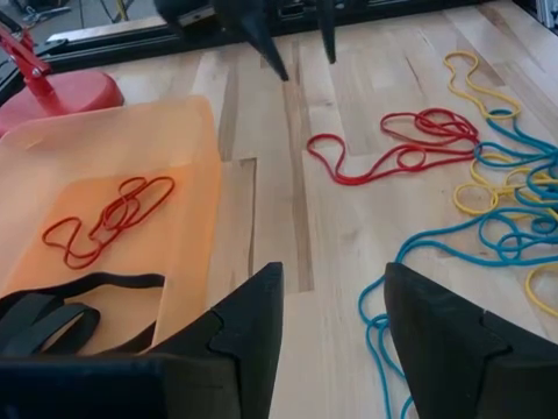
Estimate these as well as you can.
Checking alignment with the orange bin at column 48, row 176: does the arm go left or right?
Left!
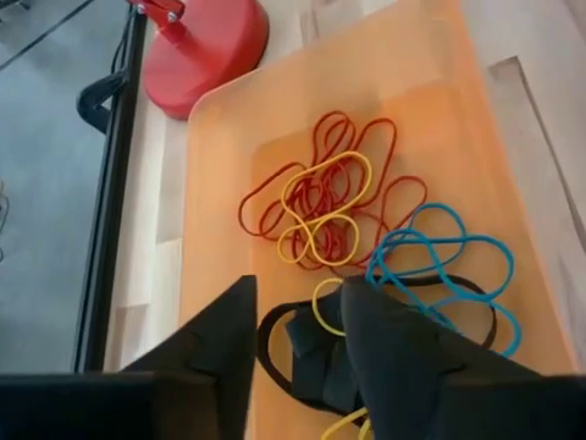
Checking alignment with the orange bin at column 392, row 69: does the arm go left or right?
Right!
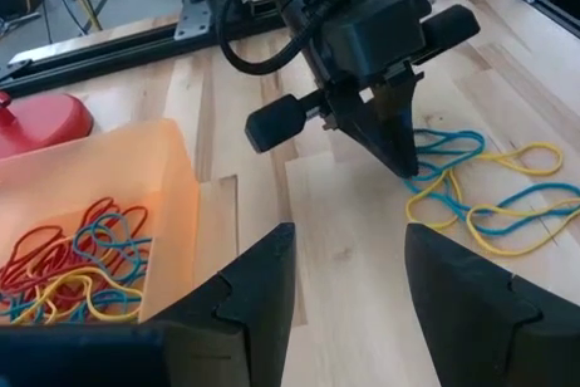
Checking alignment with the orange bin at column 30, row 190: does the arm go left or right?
Left!
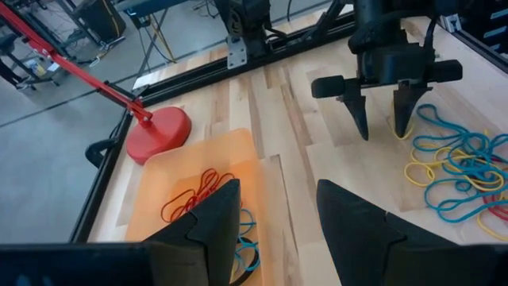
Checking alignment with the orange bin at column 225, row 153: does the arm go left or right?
Left!
